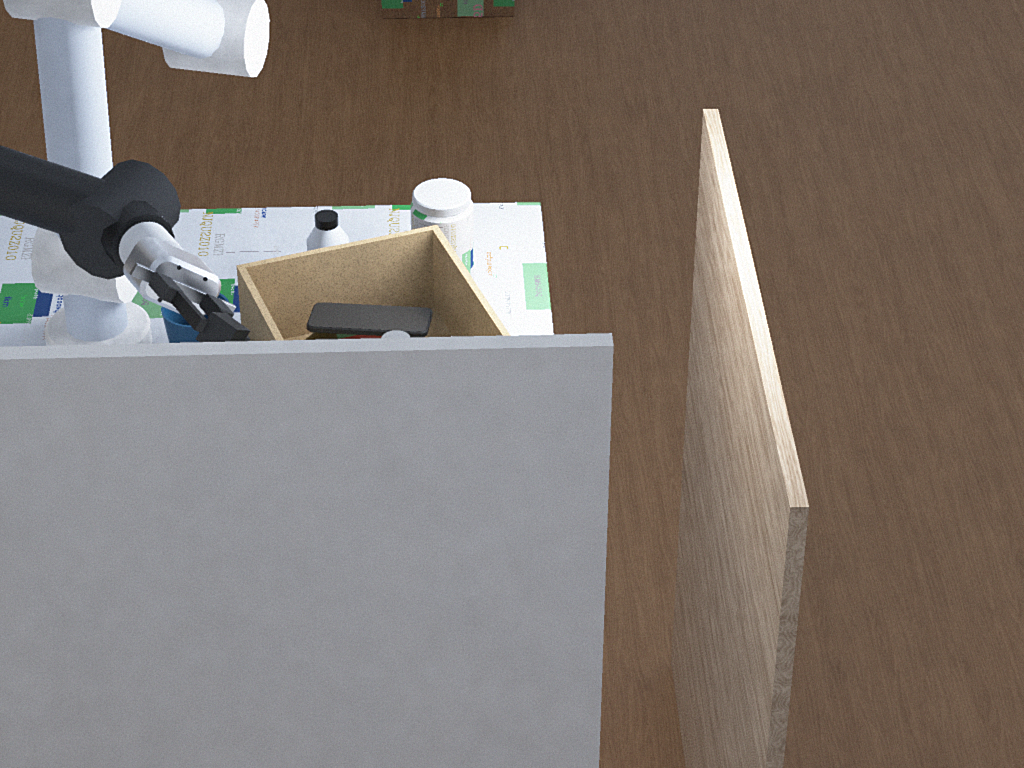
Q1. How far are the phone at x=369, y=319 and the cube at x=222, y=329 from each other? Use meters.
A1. ~0.55 metres.

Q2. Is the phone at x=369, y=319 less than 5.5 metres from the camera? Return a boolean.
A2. True

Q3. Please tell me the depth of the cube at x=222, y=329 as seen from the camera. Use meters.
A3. ~2.31 metres.

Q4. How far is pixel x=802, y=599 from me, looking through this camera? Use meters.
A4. ~3.86 metres.

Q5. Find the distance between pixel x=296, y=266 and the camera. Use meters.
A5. ~2.88 metres.

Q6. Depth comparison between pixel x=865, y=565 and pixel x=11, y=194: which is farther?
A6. Pixel x=865, y=565.

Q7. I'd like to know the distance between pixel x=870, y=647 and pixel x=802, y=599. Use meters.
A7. ~0.15 metres.

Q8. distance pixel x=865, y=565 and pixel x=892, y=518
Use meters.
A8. ~0.14 metres.

